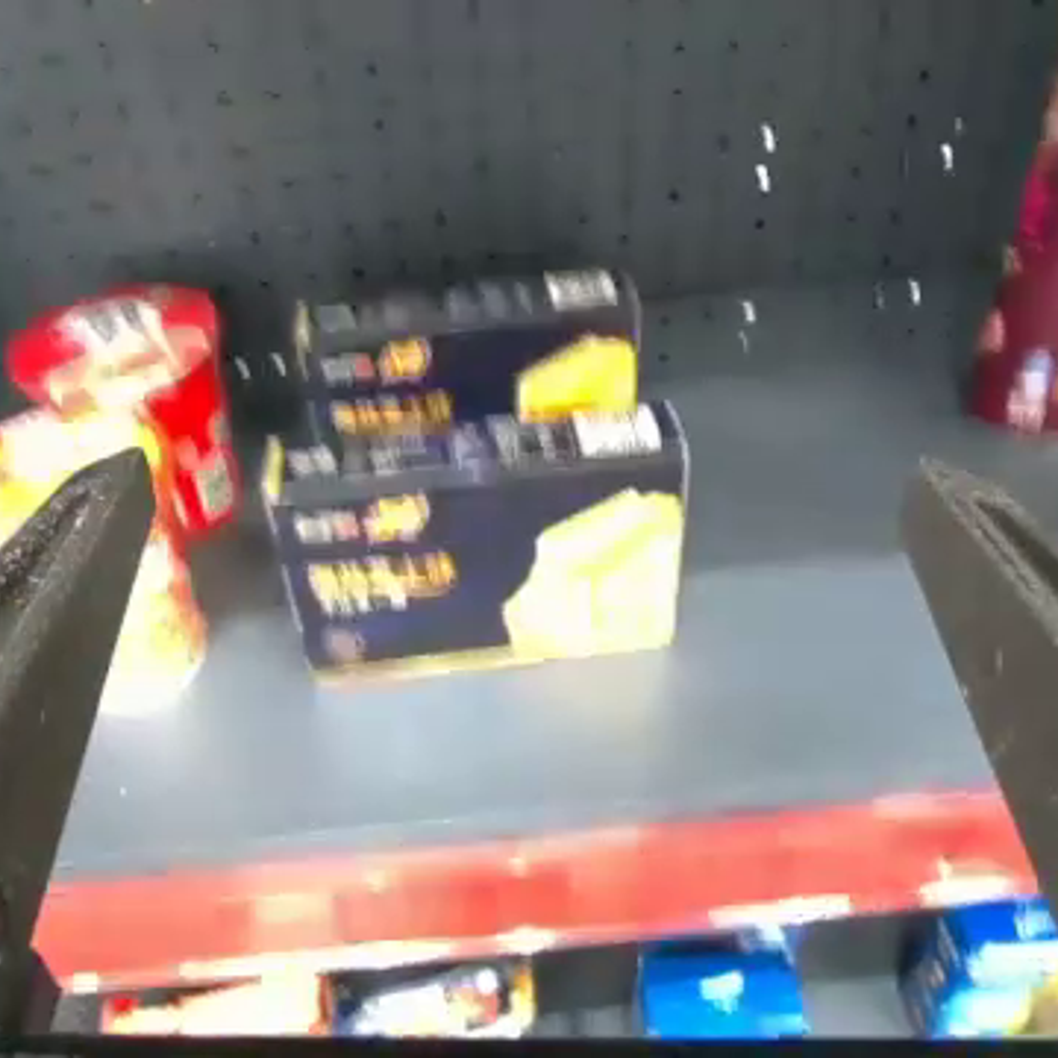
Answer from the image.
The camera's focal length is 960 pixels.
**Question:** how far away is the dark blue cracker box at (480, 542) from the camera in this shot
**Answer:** 366 mm

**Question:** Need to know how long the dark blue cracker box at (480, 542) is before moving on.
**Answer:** 154 mm

